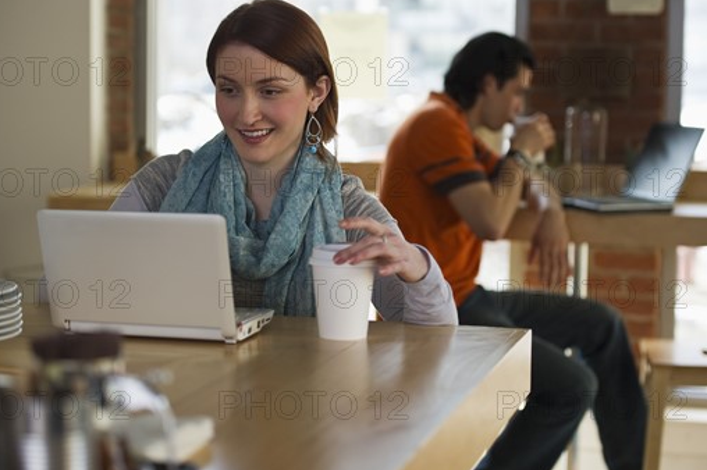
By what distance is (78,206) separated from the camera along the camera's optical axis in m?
3.80

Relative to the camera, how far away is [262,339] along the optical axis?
1.80 m

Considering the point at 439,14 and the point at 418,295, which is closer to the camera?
the point at 418,295

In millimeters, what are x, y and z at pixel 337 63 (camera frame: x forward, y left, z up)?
(4321, 56, 606)

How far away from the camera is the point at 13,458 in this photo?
826 millimetres

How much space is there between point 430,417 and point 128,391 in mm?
348

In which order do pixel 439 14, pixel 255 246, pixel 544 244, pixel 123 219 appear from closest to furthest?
pixel 123 219, pixel 255 246, pixel 544 244, pixel 439 14

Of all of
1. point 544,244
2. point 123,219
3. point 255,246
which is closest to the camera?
point 123,219

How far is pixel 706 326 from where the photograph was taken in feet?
13.7

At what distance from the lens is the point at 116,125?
447cm

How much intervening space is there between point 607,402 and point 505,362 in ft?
5.05

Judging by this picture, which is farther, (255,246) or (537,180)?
(537,180)

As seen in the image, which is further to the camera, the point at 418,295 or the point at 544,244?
the point at 544,244

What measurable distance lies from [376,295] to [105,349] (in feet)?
4.29

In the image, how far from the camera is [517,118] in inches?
139

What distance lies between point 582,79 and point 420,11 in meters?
0.64

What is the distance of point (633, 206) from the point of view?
11.2ft

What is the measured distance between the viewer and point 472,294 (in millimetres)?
3142

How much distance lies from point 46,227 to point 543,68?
264 centimetres

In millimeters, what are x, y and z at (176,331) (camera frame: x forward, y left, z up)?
(1780, 257, -140)

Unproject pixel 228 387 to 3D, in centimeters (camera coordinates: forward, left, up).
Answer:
(150, 15, -19)

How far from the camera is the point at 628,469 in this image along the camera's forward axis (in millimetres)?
3088

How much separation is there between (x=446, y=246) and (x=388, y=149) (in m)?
0.30
